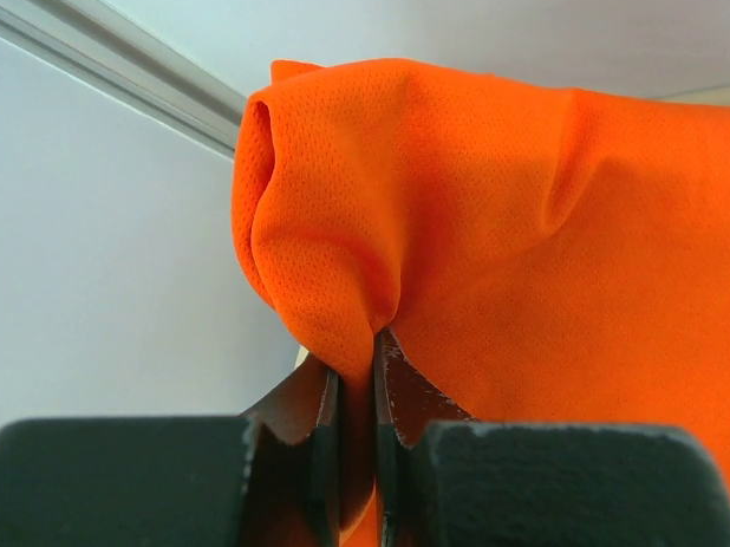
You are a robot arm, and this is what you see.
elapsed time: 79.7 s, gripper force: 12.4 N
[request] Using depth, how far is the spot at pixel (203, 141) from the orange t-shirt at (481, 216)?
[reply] 22.3 centimetres
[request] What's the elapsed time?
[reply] 79.7 s
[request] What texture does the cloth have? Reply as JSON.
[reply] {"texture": "fine mesh with tiny dimples"}
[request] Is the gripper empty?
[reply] No, it is holding some fabric.
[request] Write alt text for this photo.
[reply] Dark gripper jaws pinch a piece of bright orange fabric in front of pale surfaces.
